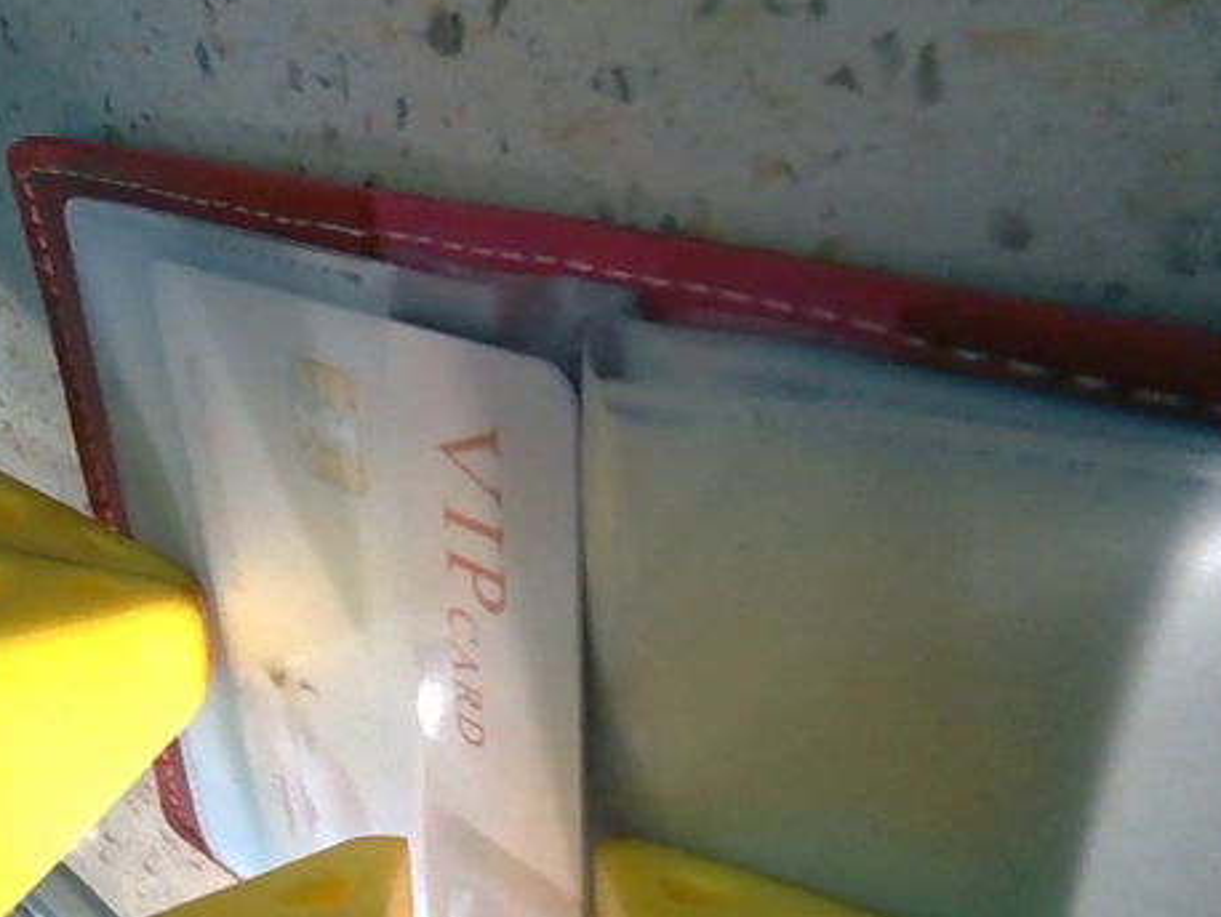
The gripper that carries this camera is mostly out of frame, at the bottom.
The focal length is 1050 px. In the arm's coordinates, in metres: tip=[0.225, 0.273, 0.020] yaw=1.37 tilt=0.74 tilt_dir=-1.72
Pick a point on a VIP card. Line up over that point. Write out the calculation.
VIP card: pixel (430, 571)
Where the gripper would land: (533, 860)
Offset right in the picture ≈ -0.012 m
Offset up in the picture ≈ 0.025 m
Picture right, in the arm's axes = (cos(yaw), sin(yaw)) = (cos(1.37), sin(1.37)) = (0.199, 0.980)
Picture up, in the arm's axes = (-sin(yaw), cos(yaw)) = (-0.980, 0.199)
Move = offset right * picture right + offset up * picture up = -0.012 * (0.199, 0.980) + 0.025 * (-0.980, 0.199) = (-0.027, -0.007) m
Goal = tip + move = (0.225, 0.273) + (-0.027, -0.007) = (0.198, 0.266) m
Length of the move = sqrt((-0.027)^2 + (-0.007)^2) = 0.028 m
Lined up before moving (within 0.02 m)? 0.028 >= 0.02, so no
